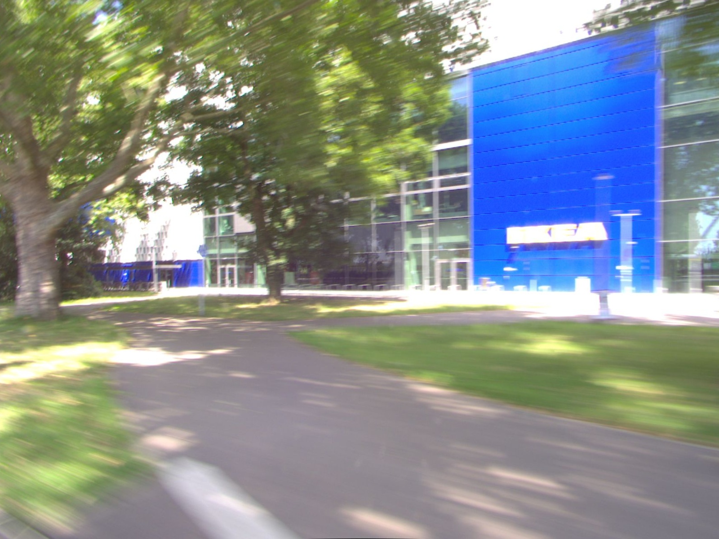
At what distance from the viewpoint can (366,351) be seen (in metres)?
8.44

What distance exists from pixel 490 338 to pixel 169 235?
47.0 m

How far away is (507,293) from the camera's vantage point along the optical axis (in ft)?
97.5

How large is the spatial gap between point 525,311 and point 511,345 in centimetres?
1139

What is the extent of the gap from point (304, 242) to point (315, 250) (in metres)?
1.73

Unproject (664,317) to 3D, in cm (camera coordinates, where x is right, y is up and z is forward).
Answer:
(1136, -172, 1636)

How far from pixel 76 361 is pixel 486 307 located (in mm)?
16216

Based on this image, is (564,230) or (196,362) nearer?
(196,362)

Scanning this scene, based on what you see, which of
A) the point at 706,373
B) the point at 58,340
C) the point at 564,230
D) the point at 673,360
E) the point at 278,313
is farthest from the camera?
the point at 564,230

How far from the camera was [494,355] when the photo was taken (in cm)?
741

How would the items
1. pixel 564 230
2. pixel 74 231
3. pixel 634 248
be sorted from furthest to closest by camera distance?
pixel 74 231
pixel 564 230
pixel 634 248

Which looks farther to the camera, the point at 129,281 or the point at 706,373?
the point at 129,281

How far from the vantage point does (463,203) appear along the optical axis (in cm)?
4089

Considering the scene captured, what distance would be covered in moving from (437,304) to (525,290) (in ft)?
32.3

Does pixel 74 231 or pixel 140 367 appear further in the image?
pixel 74 231

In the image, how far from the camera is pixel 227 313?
66.1ft

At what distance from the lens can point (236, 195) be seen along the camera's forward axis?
30.6 meters

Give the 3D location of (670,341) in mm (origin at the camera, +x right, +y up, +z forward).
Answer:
(5909, -1318, 8333)

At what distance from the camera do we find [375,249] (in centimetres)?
3549

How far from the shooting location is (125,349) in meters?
9.87

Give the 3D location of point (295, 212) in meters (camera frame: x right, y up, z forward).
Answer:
(-3.39, 2.94, 23.57)

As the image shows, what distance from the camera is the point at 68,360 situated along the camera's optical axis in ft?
26.6

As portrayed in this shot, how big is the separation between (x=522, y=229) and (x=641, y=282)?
7435 millimetres
